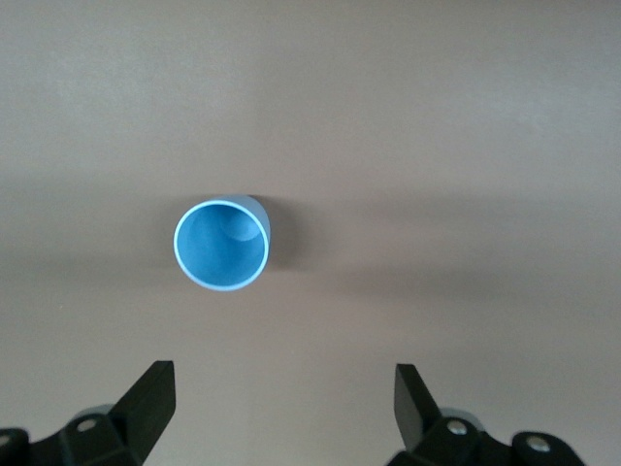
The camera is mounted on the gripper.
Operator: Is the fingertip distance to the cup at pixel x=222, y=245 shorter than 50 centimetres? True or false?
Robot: True
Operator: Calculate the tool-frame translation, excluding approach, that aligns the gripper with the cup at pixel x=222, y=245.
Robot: Left 8.2 centimetres, up 2.2 centimetres
